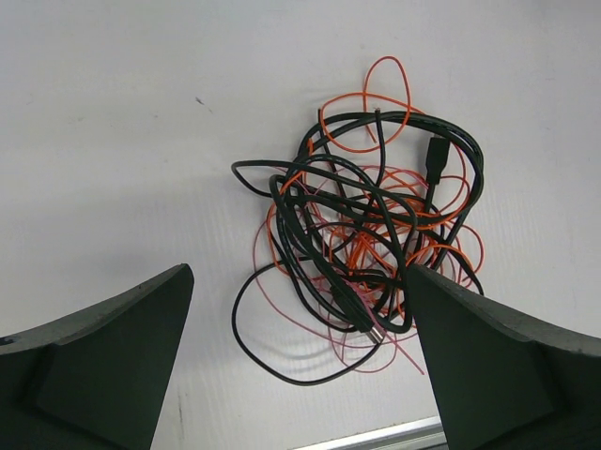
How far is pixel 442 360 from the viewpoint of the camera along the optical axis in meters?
0.113

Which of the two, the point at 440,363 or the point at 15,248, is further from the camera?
the point at 15,248

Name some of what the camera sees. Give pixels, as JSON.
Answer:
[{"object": "cables", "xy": [367, 234]}]

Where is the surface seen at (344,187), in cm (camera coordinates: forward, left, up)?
(28.6, -4.3, 3.7)

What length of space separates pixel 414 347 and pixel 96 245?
0.832 ft

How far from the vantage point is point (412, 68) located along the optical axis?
294mm

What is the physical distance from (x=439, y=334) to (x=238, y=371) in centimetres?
19.4

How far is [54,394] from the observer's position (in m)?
0.070

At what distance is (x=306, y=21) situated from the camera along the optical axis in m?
0.283

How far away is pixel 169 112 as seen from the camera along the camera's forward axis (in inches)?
10.63

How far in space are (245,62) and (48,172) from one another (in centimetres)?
16.2

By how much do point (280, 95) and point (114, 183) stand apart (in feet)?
0.454

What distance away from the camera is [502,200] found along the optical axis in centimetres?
30.4

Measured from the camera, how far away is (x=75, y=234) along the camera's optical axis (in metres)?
0.261

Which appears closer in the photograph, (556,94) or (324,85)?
(324,85)

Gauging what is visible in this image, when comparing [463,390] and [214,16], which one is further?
[214,16]

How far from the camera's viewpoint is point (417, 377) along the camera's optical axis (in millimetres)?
293

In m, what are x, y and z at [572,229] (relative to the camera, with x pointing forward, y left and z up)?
(0.312, -0.250, 0.006)
